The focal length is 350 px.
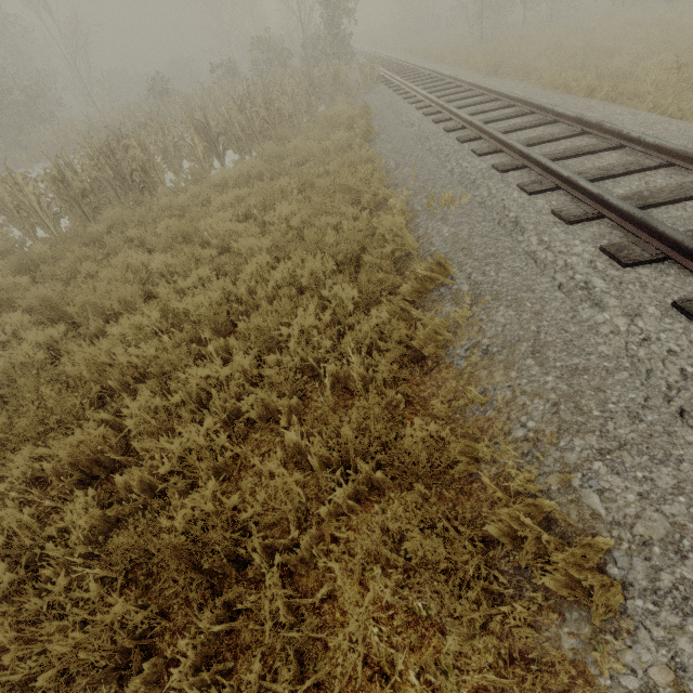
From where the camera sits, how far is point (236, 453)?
11.5 ft

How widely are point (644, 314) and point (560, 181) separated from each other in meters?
2.90

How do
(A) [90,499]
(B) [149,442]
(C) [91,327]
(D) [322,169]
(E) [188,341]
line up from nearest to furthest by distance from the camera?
(A) [90,499] < (B) [149,442] < (E) [188,341] < (C) [91,327] < (D) [322,169]

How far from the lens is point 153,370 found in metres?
4.29

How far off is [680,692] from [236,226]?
729 centimetres

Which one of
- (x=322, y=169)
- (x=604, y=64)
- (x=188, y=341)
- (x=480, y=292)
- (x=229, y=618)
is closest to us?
(x=229, y=618)

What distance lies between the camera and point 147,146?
9961mm

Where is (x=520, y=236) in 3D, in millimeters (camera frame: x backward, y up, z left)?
(-4465, 1416, -2239)

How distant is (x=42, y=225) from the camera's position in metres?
9.16

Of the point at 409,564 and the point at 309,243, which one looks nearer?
the point at 409,564

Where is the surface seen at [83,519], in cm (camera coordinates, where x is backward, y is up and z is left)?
(-283, -141, 214)

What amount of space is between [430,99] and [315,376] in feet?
34.3

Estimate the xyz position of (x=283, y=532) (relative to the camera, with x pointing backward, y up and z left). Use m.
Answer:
(-2.87, -1.54, 0.52)

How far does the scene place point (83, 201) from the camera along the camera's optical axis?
8.89 meters

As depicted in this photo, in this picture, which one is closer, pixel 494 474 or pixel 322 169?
pixel 494 474

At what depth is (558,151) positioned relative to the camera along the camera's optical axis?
19.4ft

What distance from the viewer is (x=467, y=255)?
4.47 meters

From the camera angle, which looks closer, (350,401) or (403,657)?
(403,657)

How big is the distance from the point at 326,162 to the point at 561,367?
28.0ft

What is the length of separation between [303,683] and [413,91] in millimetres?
15223

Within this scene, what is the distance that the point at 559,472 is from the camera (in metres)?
2.42

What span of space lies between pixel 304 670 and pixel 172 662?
941 mm

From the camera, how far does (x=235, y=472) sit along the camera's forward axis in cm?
335
